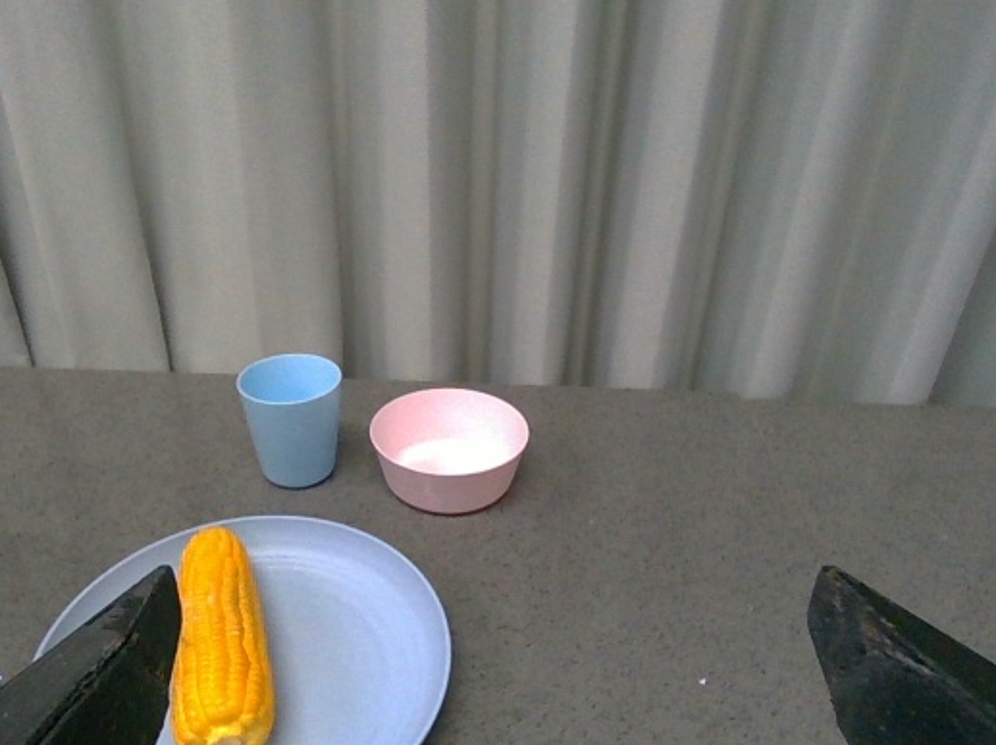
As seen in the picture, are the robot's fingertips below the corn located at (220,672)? no
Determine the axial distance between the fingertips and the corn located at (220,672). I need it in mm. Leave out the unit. 186
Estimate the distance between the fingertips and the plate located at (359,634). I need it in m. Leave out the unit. 0.372
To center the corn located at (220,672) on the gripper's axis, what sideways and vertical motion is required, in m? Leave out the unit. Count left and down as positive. [0.105, 0.229]
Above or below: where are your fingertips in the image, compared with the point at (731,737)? above
